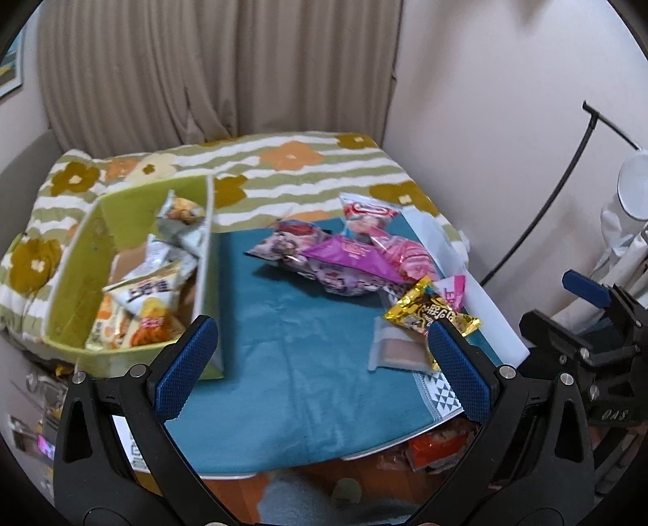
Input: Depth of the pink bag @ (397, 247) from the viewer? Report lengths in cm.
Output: 36.9
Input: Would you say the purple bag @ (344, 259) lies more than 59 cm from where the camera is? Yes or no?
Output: No.
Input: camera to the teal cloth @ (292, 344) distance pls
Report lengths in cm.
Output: 32.2
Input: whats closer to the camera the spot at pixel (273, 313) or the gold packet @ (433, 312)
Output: gold packet @ (433, 312)
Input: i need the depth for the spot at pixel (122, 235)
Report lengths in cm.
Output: 37.1
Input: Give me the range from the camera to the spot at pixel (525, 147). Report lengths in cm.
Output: 56.3
